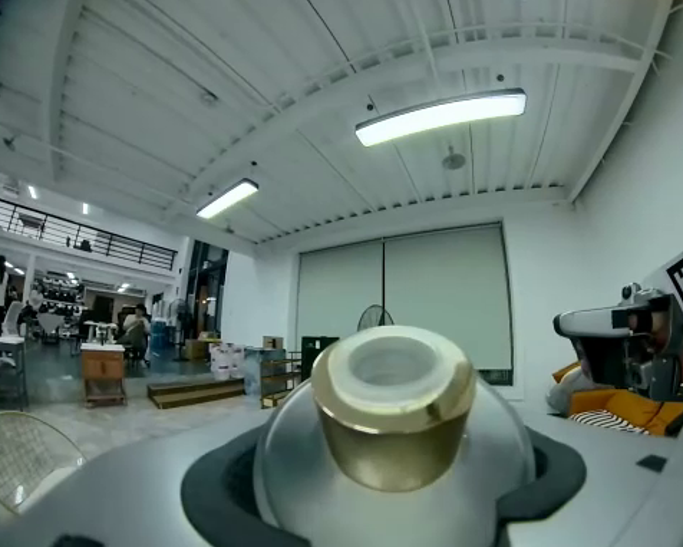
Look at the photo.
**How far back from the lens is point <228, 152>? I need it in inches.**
84.0 in from the camera.

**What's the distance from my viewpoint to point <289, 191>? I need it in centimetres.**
I'd estimate 295.4 cm.

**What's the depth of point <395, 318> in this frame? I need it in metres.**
Somewhere near 3.073 m.

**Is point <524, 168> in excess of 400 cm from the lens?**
no

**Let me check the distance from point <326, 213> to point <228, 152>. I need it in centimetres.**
Somewhere around 168.6 cm.

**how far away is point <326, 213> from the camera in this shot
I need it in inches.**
The camera is 137.3 in from point <326, 213>.

